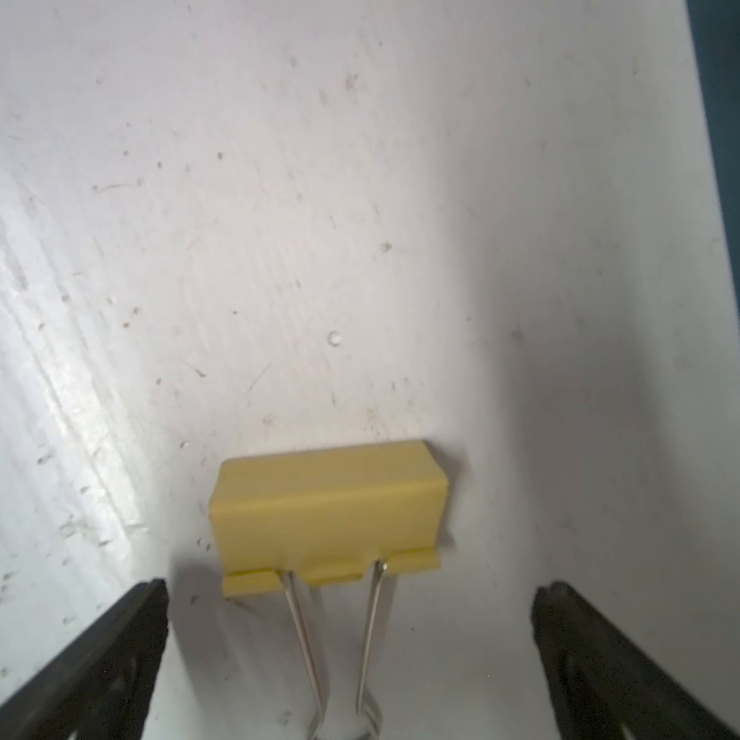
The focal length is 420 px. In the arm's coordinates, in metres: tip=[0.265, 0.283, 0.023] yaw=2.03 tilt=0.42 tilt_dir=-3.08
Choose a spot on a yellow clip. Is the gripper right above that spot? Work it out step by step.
Yellow clip: at (326, 512)
Going straight down, the gripper lands at: (342, 575)
Gap right in the image ≈ -0.007 m
Gap up in the image ≈ 0.022 m
Image right, in the arm's axes = (cos(yaw), sin(yaw)) = (cos(2.03), sin(2.03)) = (-0.443, 0.896)
Image up, in the arm's axes = (-sin(yaw), cos(yaw)) = (-0.896, -0.443)
Move = gap right × image right + gap up × image up = -0.007 × (-0.443, 0.896) + 0.022 × (-0.896, -0.443) = (-0.017, -0.016) m
Goal = tip + move = (0.265, 0.283) + (-0.017, -0.016) = (0.248, 0.267) m
Distance to move = √((-0.017)² + (-0.016)²) = 0.023 m
Lined up (within 0.02 m)? 0.023 ≥ 0.02, so no
